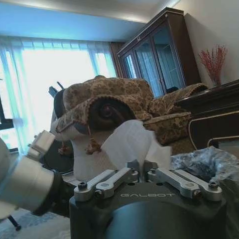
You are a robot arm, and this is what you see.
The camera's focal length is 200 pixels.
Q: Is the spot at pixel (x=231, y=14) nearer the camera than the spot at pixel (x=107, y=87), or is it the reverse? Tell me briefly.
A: That's the spot at pixel (x=107, y=87).
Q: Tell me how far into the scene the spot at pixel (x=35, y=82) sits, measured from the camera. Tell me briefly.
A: The spot at pixel (x=35, y=82) sits about 3.49 m away.
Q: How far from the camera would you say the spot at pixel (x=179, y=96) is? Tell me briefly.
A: I'd estimate 1.72 m.
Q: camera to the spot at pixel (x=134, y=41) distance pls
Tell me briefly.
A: I'd estimate 3.68 m.
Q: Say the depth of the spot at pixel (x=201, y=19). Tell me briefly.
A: Close to 2.95 m.
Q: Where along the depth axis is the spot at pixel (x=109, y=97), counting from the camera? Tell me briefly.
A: Somewhere near 1.17 m.
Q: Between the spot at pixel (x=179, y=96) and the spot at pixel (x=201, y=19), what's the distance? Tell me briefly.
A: About 1.96 m.
